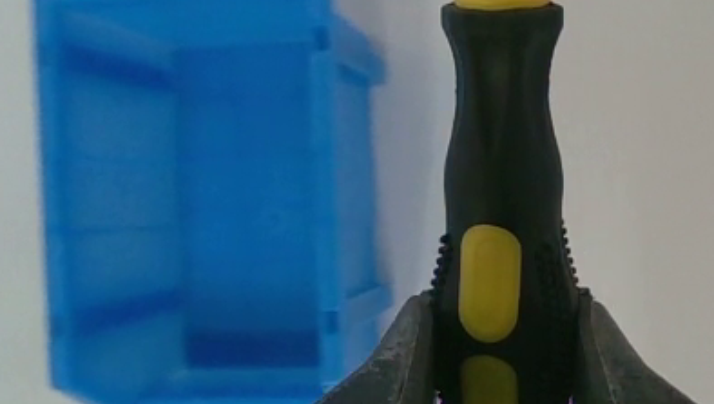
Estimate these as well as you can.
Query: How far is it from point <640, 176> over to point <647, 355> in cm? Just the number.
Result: 10.9
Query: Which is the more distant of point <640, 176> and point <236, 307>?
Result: point <236, 307>
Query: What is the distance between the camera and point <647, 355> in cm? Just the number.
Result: 44.9
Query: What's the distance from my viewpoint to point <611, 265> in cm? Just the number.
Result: 45.4
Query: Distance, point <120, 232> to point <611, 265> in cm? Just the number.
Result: 28.2
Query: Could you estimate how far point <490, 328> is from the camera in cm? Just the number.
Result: 12.6
